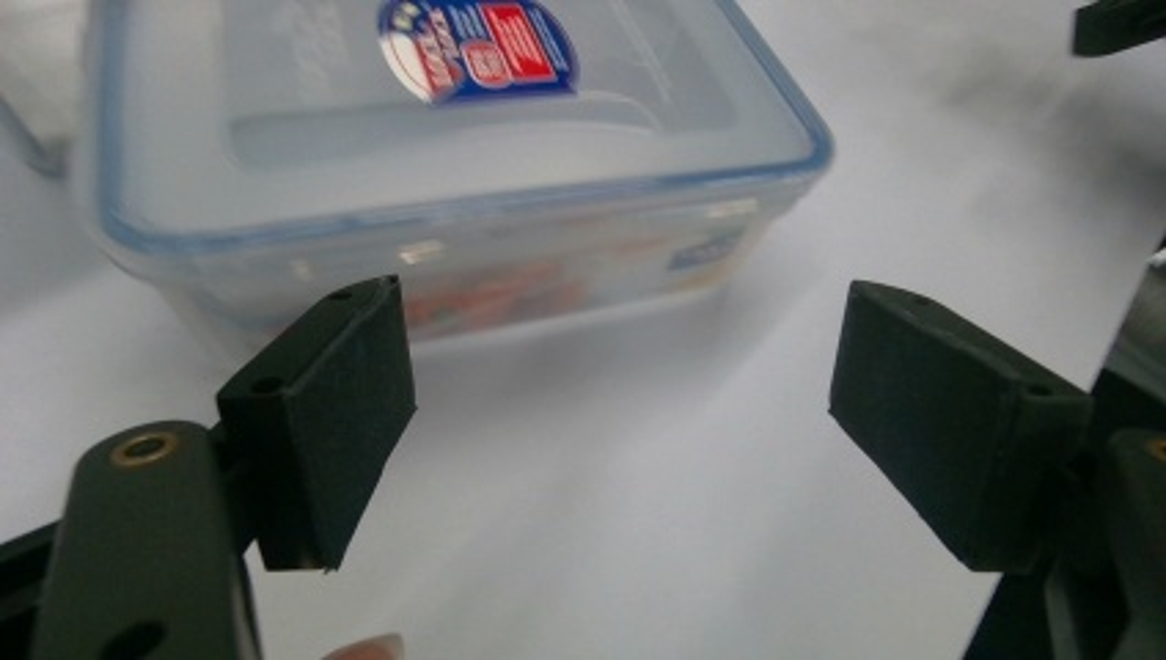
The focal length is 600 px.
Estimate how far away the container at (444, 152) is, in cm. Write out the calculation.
Real size ≈ 18.3 cm
Edge pixels: (70, 181), (815, 181)
Size in pixels = 815 - 70 = 745 px
Distance from the camera = focal length * real size / size in pixels = 600 * 18.3 / 745 = 14.7 cm
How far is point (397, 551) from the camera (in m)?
0.161
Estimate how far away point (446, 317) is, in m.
0.182
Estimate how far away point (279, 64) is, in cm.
15.5
